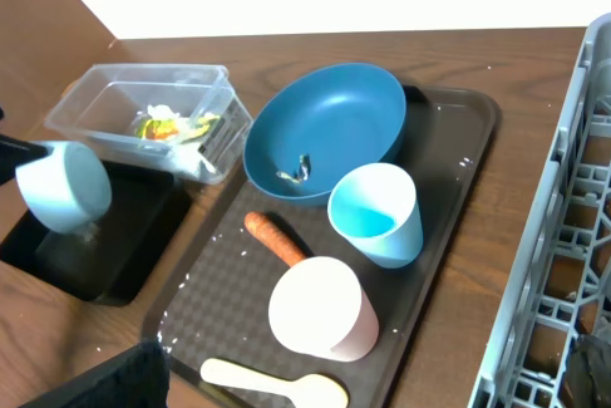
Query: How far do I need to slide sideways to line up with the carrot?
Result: Taken left-right from the claw, the carrot is located 0.111m left.
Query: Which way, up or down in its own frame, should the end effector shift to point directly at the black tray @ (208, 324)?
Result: In the tool frame, the vertical direction toward the black tray @ (208, 324) is down.
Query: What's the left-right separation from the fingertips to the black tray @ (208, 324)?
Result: The lateral offset of the black tray @ (208, 324) from the gripper fingertips is 0.165m left.
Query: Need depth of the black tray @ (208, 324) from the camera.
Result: The distance between the lens and the black tray @ (208, 324) is 0.439m.
